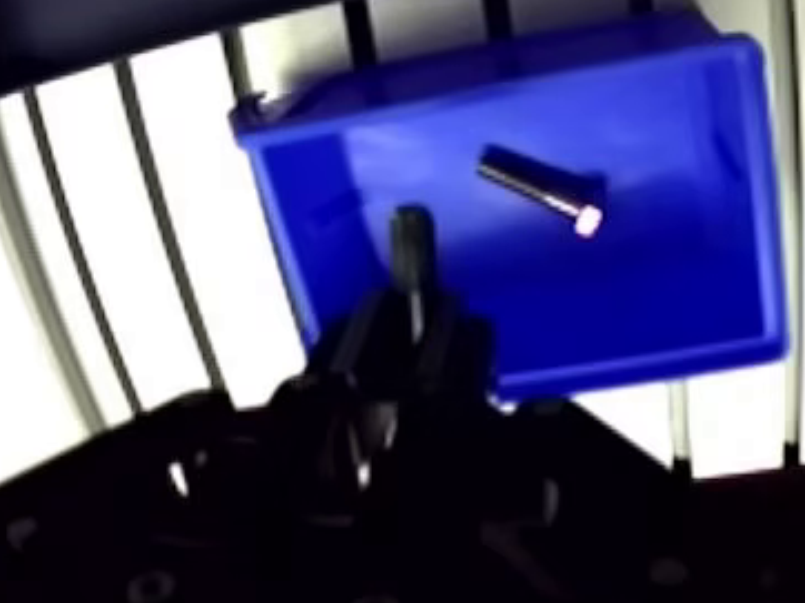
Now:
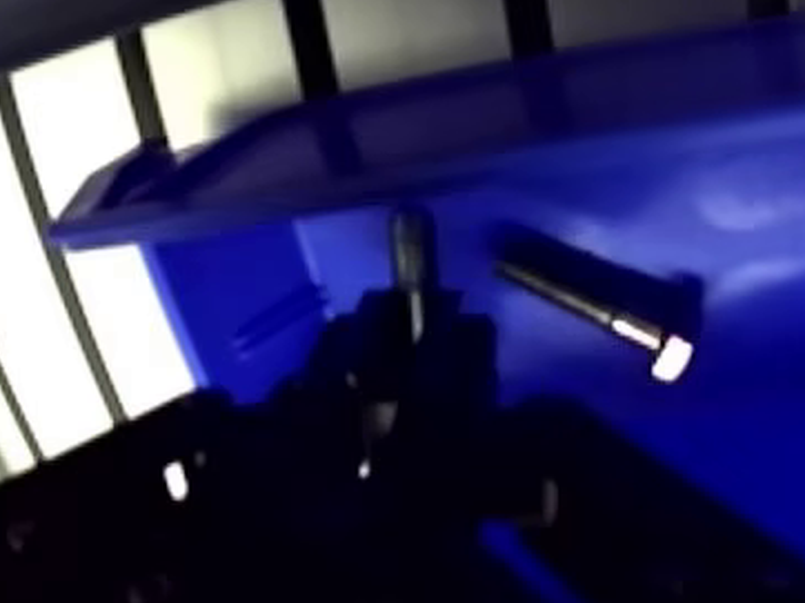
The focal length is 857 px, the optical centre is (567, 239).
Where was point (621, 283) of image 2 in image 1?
[554, 177]
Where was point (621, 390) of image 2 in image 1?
[556, 249]
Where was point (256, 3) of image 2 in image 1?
[324, 7]
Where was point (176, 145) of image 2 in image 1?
[270, 97]
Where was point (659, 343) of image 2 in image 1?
[578, 211]
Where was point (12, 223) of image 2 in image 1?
[119, 162]
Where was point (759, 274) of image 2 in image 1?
[640, 171]
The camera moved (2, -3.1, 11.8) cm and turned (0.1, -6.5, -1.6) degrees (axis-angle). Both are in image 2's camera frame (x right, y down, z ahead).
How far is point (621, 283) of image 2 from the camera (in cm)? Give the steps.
Match in image 1: (554, 177)
Lens distortion: small
Without the rotation = (554, 177) rotated by (-0.1, 6.5, 1.6) degrees = (653, 179)
Parallax in y = 179 - 283 = -104 px
Pixels from centre = 179 - 239 = -60 px
Depth = (focal length * move down - pixels from centre * move ahead) / parallax = (857 * (-3.1) - (-60) * 11.8) / (-104) = (-2656.7 - (-708)) / (-104) = -1948.7 / (-104) = 18.7 cm
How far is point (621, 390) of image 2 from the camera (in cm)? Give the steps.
Match in image 1: (556, 249)
Lens distortion: small
Without the rotation = (556, 249) rotated by (-0.1, 6.5, 1.6) degrees = (653, 252)
Parallax in y = 252 - 390 = -138 px
Pixels from centre = 252 - 239 = 13 px
Depth = (focal length * move down - pixels from centre * move ahead) / parallax = (857 * (-3.1) - 13 * 11.8) / (-138) = (-2656.7 - 153.4) / (-138) = -2810.1 / (-138) = 20.4 cm
